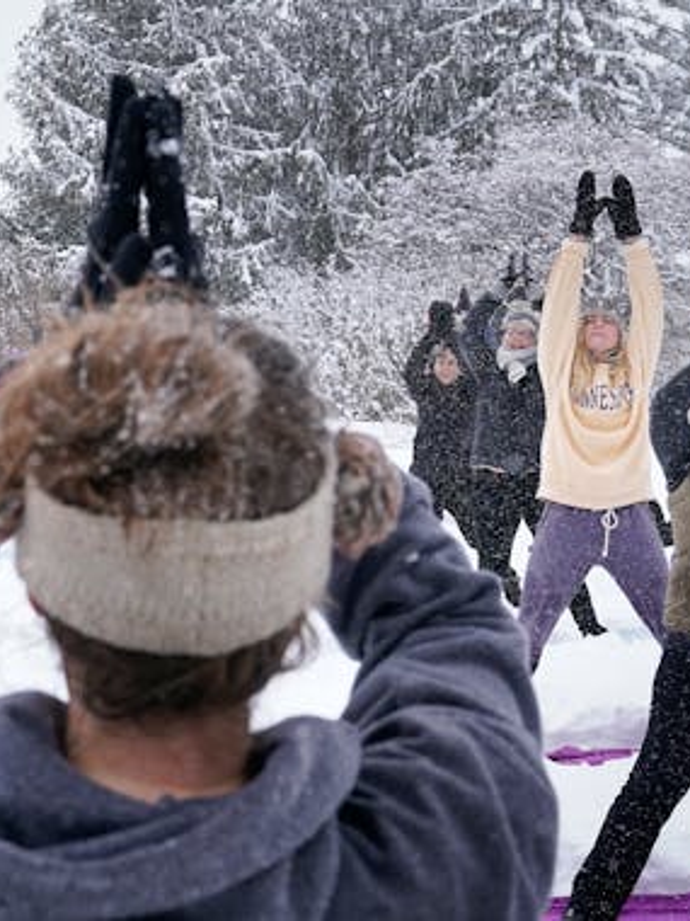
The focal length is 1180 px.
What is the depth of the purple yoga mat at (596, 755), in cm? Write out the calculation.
Opposite edges: (547, 754), (632, 757)
Actual size ~ 31.6 cm
Size in the image = sqrt((632 - 547)**2 + (757 - 754)**2) = 85 px
Distance = focal length * actual size / size in the image = 1180 * 31.6 / 85 = 438.7 cm
